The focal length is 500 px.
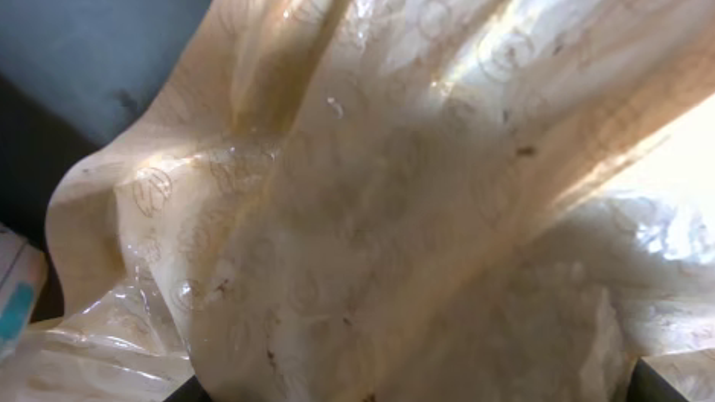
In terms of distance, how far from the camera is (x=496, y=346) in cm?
7.6

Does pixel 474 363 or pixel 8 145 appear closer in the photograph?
pixel 474 363

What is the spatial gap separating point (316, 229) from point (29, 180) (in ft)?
0.241

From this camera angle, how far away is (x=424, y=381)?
0.249 ft

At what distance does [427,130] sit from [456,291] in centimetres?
2.6

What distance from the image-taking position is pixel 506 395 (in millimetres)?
75

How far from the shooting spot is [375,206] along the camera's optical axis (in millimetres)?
80

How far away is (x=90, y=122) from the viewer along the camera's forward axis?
110 millimetres

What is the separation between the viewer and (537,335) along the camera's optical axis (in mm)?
76

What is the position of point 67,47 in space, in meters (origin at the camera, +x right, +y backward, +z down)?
(-0.057, -0.103, -0.030)

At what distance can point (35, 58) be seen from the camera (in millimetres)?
104

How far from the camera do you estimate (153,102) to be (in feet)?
0.325

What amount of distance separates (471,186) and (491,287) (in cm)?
1.7

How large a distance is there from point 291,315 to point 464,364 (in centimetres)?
2.8

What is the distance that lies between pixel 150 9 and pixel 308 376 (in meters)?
0.075

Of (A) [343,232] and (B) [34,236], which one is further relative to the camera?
(B) [34,236]

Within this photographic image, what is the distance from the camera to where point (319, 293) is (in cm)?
8.0

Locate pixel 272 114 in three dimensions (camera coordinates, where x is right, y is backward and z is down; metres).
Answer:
(-0.015, -0.091, -0.015)

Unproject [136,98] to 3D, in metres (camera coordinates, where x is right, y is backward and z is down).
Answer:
(-0.045, -0.107, -0.021)
